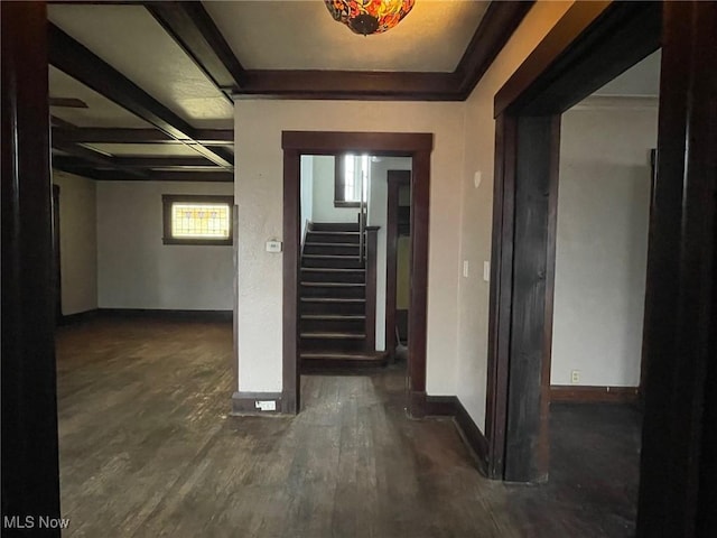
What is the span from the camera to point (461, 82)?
316cm

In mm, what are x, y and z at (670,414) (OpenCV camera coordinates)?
(601, 280, 857)

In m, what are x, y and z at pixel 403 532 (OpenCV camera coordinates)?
(0.20, 1.18, 2.00)

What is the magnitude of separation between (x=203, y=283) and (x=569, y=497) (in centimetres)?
666

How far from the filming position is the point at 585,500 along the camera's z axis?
7.52ft

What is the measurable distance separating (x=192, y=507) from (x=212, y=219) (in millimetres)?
6147

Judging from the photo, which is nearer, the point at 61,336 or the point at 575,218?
the point at 575,218

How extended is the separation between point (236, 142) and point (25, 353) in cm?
280

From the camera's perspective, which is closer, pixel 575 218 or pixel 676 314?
pixel 676 314

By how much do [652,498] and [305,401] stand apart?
3.10 meters

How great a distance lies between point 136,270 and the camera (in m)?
7.74

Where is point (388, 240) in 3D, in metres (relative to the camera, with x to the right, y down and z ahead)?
(0.34, -0.32, 5.02)

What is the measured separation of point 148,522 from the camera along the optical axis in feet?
6.74

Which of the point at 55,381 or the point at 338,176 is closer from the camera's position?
the point at 55,381

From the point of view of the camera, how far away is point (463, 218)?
3.30 metres

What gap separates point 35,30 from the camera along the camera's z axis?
79 cm

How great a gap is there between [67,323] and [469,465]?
686 cm

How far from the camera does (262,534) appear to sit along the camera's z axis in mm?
1980

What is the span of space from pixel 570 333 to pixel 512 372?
5.53ft

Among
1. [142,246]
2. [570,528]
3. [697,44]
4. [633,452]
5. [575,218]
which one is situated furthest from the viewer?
[142,246]

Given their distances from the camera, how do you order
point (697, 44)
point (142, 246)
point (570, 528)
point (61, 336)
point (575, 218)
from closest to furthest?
point (697, 44), point (570, 528), point (575, 218), point (61, 336), point (142, 246)

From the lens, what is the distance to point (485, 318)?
8.81 ft

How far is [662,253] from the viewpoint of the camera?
35.4 inches
